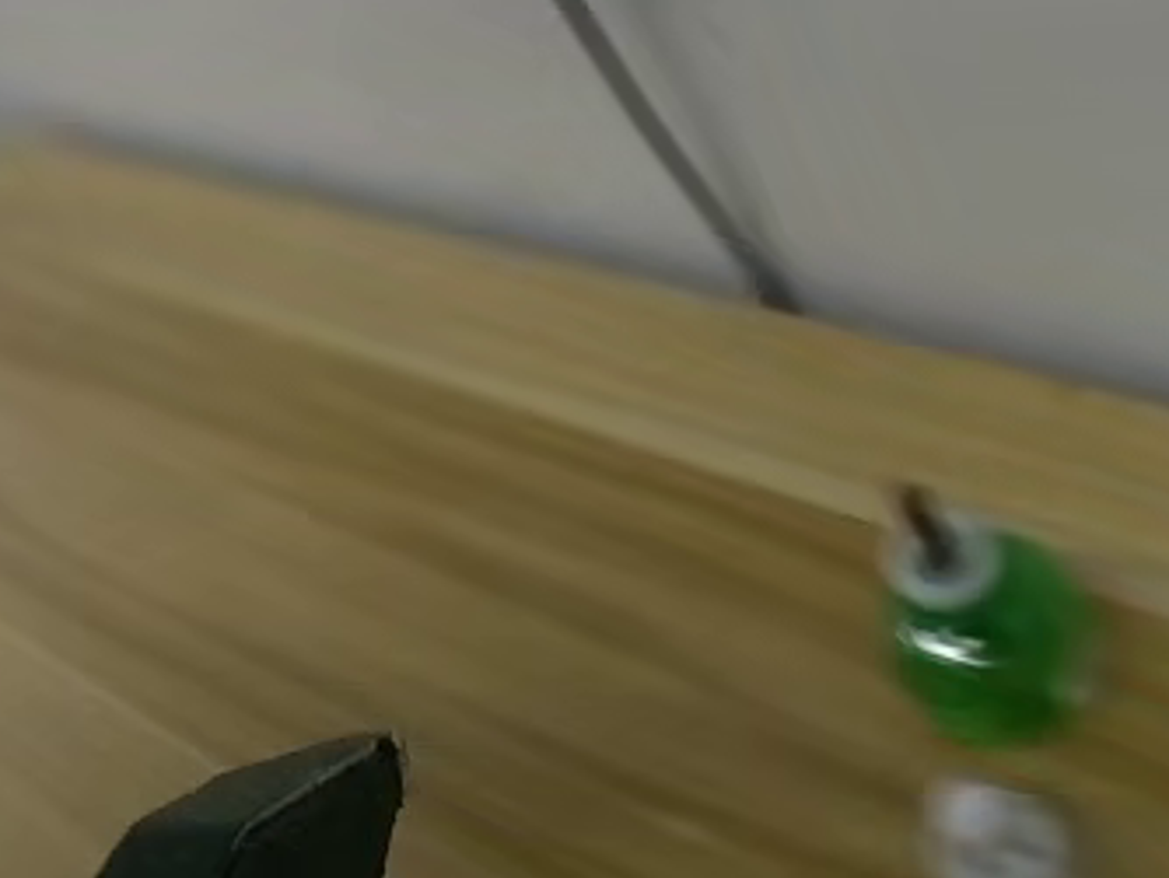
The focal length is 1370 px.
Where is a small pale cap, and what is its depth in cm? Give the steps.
Pixel: (992, 844)
Edges: (927, 844), (1076, 860)
Size in the image = √((1076 − 927)² + (860 − 844)²) = 150 px
True size ≈ 3.2 cm
Distance from the camera = focal length × true size ÷ size in the image = 1370 × 3.2 ÷ 150 = 29.2 cm
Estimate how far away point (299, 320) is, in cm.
49.3
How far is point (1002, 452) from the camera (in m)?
0.34
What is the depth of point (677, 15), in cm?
36.2
